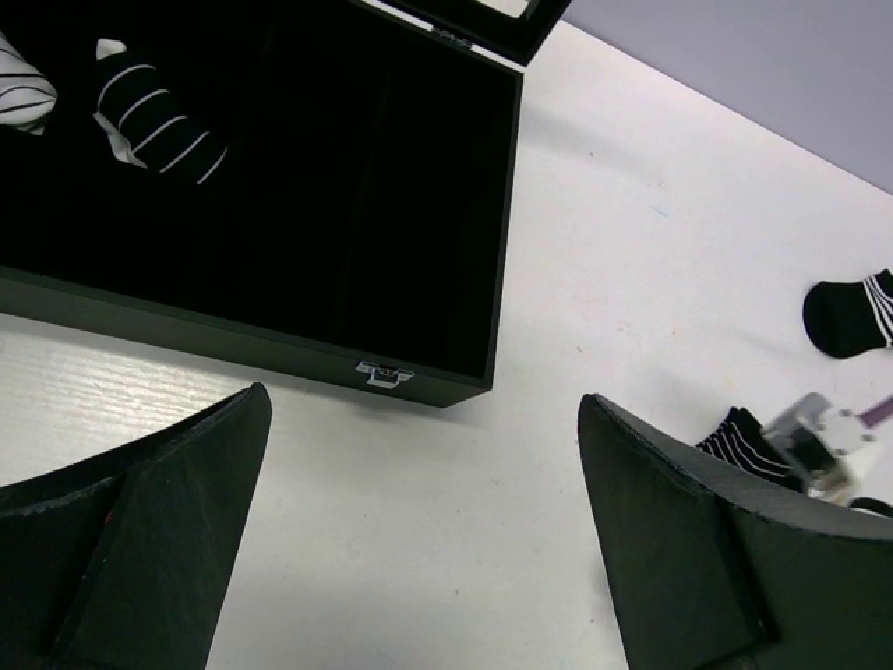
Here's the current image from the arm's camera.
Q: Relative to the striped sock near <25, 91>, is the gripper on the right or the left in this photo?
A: right
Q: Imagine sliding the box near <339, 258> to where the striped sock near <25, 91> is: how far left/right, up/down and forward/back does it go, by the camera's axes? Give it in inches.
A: 6.0 inches to the left, 3.1 inches up and 3.2 inches back
